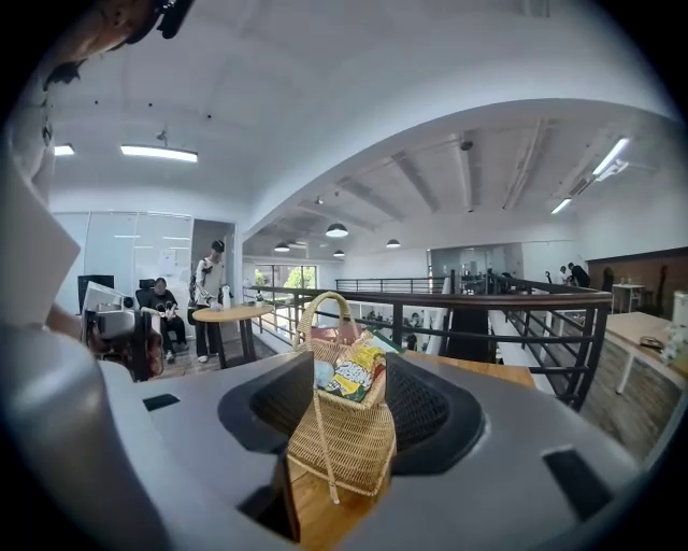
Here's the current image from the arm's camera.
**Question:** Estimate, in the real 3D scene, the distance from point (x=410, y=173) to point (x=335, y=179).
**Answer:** 3.11 m

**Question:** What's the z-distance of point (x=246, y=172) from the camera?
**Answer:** 3.10 m

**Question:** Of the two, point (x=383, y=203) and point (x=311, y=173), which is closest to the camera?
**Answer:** point (x=311, y=173)

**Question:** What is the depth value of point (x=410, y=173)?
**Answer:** 3.62 m

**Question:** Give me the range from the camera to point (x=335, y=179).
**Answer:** 1.59 m

